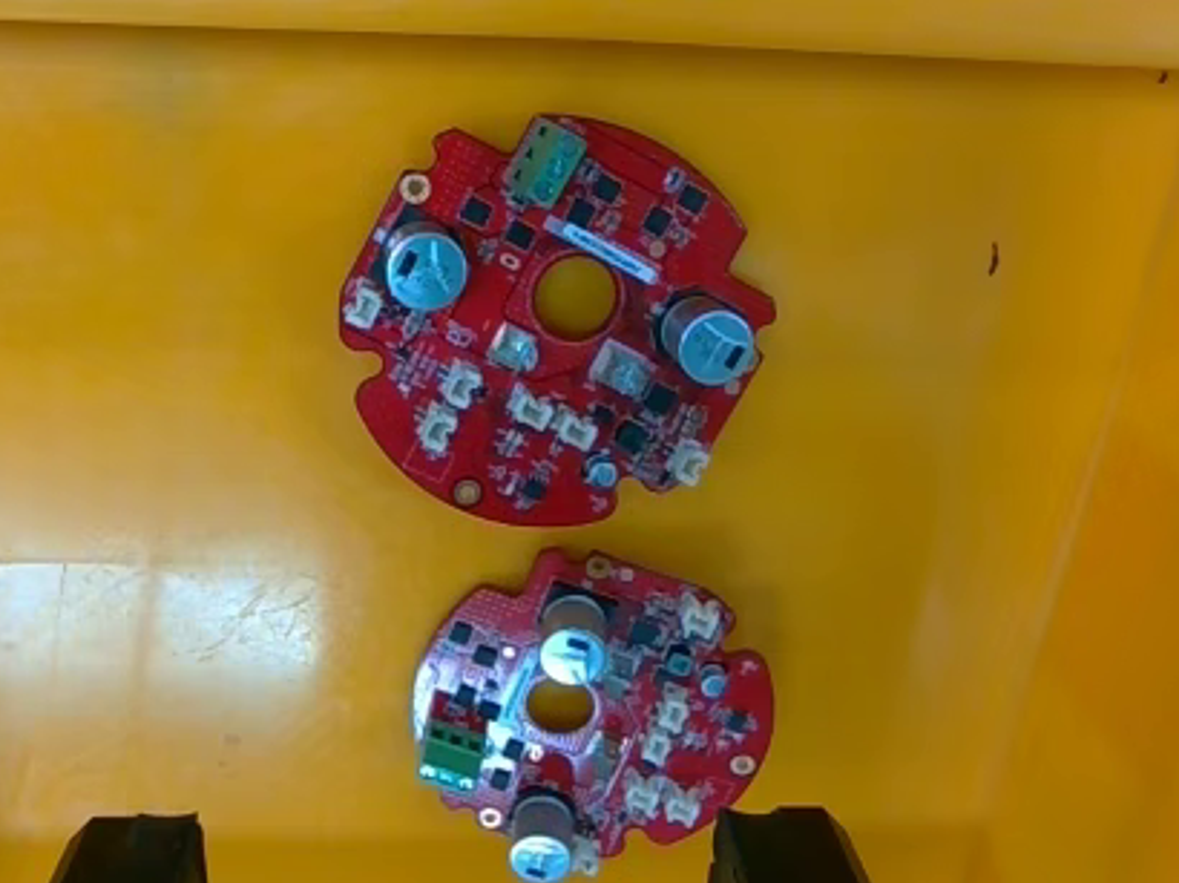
Input: I'd like to know the width of the round red circuit board seen at column 478, row 395. Reply in plain English.
Output: Best guess: 9.0 cm.
Input: How far does the round red circuit board seen at column 478, row 395 lie from the point of view of this shot? Reply in plain English.
Output: Its depth is about 24.6 cm.
